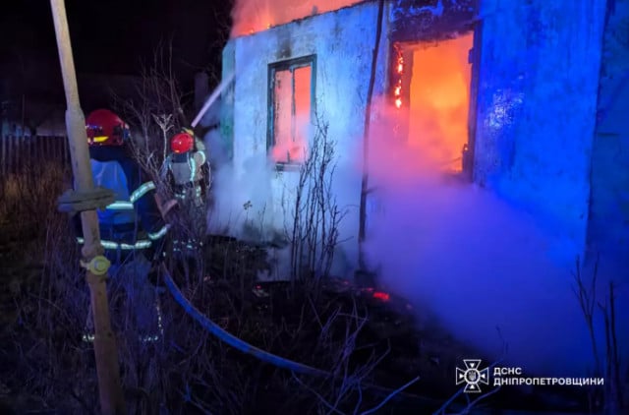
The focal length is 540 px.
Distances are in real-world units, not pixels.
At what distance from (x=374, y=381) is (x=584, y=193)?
236 cm

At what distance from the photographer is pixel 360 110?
695cm

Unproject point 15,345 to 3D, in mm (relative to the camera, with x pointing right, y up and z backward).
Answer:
(-2354, -1086, -4254)

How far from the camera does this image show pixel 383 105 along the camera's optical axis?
6.60 m

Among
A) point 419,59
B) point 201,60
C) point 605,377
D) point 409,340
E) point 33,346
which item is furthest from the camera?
point 201,60

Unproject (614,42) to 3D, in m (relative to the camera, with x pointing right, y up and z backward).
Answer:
(2.41, 1.32, -4.33)

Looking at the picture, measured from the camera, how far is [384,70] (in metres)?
6.58

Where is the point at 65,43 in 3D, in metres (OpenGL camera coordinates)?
(-1.13, 0.74, -2.45)

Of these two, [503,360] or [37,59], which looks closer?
[503,360]

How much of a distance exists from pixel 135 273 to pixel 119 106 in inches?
624

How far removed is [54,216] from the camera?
20.0 ft

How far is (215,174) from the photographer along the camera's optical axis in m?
9.94

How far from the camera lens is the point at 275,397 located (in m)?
3.62

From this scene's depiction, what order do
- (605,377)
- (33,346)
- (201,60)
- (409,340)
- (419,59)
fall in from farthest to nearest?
(201,60)
(419,59)
(409,340)
(33,346)
(605,377)

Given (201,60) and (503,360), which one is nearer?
(503,360)

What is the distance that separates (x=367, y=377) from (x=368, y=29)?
460cm

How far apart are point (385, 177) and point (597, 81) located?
2631 millimetres

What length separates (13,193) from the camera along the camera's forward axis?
8.80 m

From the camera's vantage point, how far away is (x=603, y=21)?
4371 mm

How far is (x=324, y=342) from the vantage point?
381 cm

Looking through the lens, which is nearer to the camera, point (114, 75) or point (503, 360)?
point (503, 360)

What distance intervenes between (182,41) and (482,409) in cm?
1809

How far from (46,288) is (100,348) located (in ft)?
10.0
